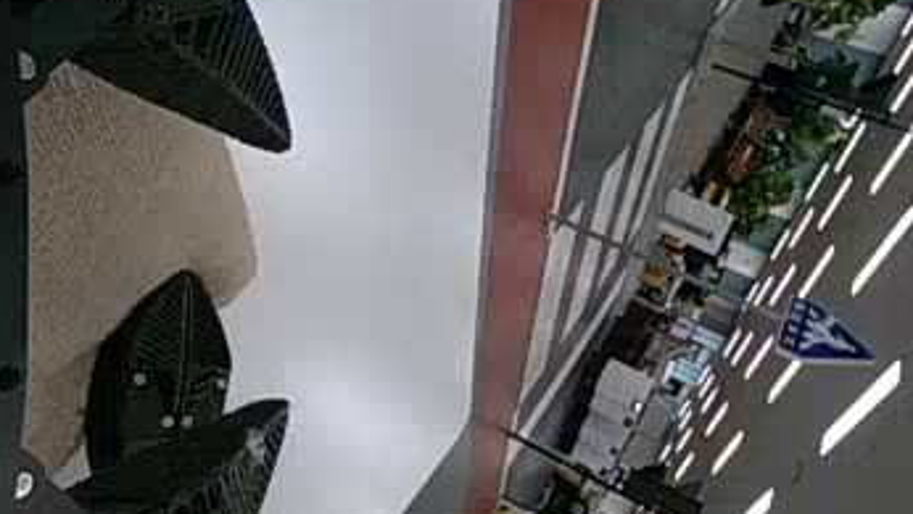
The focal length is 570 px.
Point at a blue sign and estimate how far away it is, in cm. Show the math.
Location: (824, 330)
Edge pixels: (783, 321), (871, 357)
Size in pixels = √((871 - 783)² + (357 - 321)²) = 95 px
Physical size ≈ 49.0 cm
Depth = focal length · physical size / size in pixels = 570 · 49.0 / 95 = 294.0 cm
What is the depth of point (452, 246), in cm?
59.6
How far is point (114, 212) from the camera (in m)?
0.228
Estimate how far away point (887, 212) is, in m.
6.698
